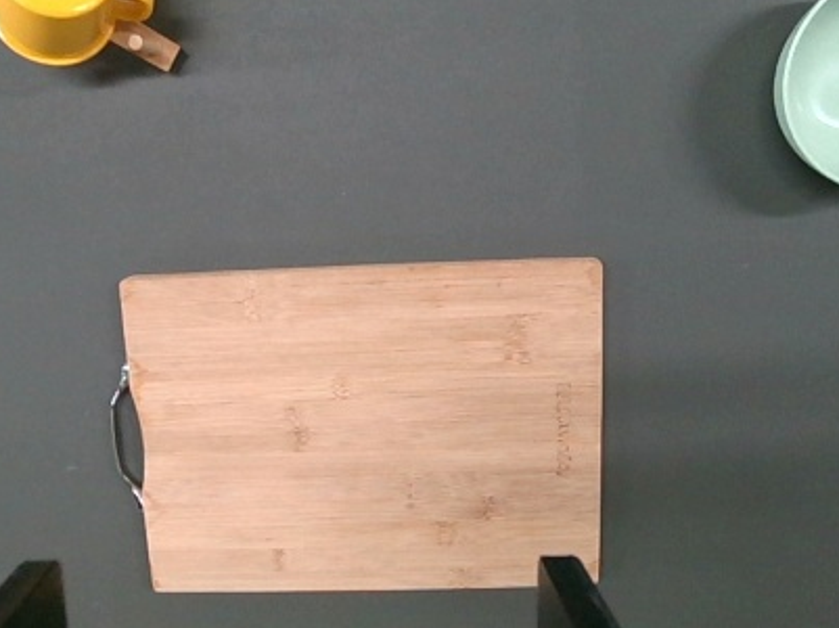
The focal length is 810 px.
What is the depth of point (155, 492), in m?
0.593
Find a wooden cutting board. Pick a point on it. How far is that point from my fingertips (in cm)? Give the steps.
Where the fingertips would meet: at (305, 610), depth ≈ 16.4 cm
Wooden cutting board: at (360, 423), depth ≈ 57.3 cm
Forward = object depth − fingertip depth = 57.3 − 16.4 = 40.9 cm
Right of the fingertips ≈ 1.4 cm
Down from the fingertips ≈ 2.2 cm
Total distance = √(forward² + right² + down²) = √(40.9² + 1.4² + 2.2²) = 41.0 cm
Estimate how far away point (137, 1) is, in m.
0.483
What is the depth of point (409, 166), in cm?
54.7
